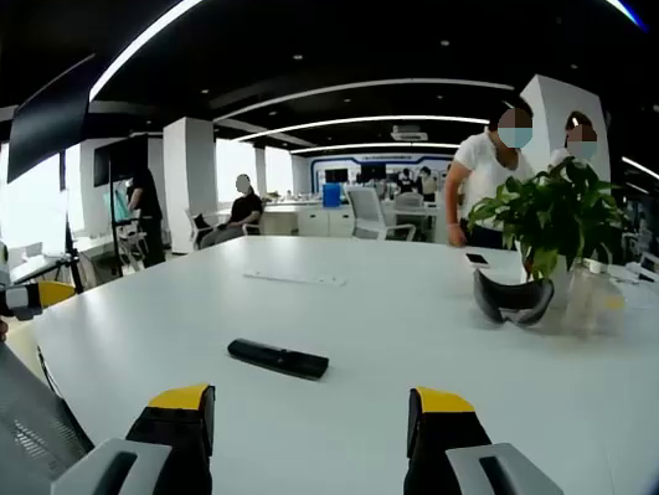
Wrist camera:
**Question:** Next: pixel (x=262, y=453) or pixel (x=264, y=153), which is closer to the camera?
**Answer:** Pixel (x=262, y=453), I think.

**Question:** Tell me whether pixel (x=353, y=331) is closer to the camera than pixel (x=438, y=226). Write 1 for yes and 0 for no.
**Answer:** 1

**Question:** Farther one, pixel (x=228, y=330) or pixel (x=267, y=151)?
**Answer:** pixel (x=267, y=151)

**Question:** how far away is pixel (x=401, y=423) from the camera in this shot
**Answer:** Looks like 8.8 inches.

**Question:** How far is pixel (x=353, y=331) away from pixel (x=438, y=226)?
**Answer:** It comes to 94.2 inches.

